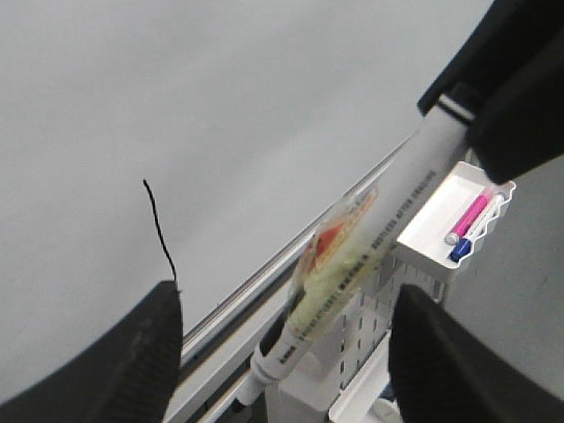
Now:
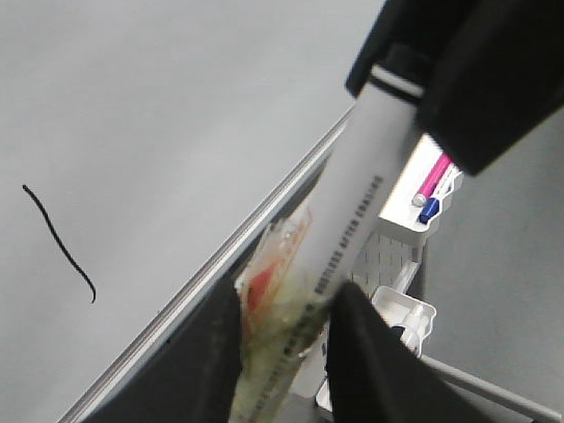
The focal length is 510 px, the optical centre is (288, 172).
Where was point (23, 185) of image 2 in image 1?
[143, 180]
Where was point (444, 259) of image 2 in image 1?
[459, 300]
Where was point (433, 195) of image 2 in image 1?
[466, 236]
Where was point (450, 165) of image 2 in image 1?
[484, 209]
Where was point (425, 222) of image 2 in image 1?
[456, 260]
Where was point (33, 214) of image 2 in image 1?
[145, 202]
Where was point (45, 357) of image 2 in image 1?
hidden
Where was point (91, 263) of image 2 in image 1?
[177, 250]
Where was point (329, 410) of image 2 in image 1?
out of view
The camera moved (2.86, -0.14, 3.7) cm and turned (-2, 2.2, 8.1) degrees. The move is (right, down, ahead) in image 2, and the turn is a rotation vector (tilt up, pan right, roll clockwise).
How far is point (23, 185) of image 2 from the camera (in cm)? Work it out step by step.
In image 1: (143, 180)
Lens distortion: small
With the camera's turn undone = (143, 180) rotated by (2, -2.2, -8.1) degrees = (123, 184)
Parallax in x = 123 - 23 = 100 px
Pixels from centre = 123 - 288 = -165 px
Depth = (focal length · move right - pixels from centre · move ahead) / parallax = (510 · 2.86 - (-165) · 3.7) / 100 = (1458.6 - (-610.5)) / 100 = 2069.1 / 100 = 20.7 cm
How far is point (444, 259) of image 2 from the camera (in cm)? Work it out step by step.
In image 1: (459, 300)
Lens distortion: small
With the camera's turn undone = (459, 300) rotated by (2, -2.2, -8.1) degrees = (451, 256)
Parallax in x = 451 - 444 = 7 px, too small to triangulate
Depth by eye ≈ 137.4 cm
